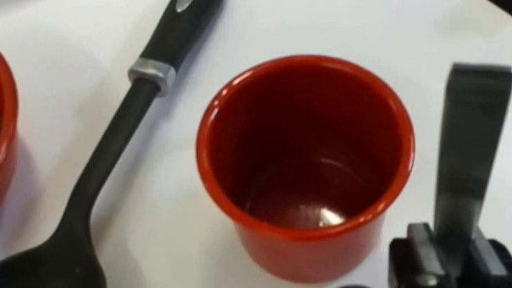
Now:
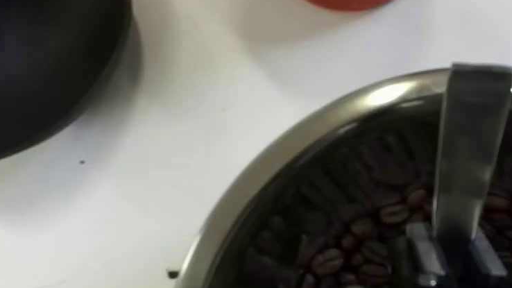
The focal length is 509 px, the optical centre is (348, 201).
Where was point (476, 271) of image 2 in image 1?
on the gripper
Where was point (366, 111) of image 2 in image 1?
out of view
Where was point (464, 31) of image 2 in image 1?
out of view
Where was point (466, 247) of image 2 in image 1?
on the gripper
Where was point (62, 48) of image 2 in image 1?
out of view
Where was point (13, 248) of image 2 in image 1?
out of view
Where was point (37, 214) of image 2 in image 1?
out of view
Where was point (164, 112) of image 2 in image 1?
out of view
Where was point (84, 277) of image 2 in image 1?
out of view
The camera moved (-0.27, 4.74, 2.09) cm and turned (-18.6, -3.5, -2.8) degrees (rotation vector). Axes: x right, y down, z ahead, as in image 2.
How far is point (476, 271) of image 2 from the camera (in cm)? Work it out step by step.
Same point in image 1: it moves with the camera, so can't triangulate
Estimated depth ≈ 14.5 cm
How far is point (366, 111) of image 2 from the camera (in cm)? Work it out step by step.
Same point in image 1: out of view, so can't triangulate
Estimated depth ≈ 17.0 cm
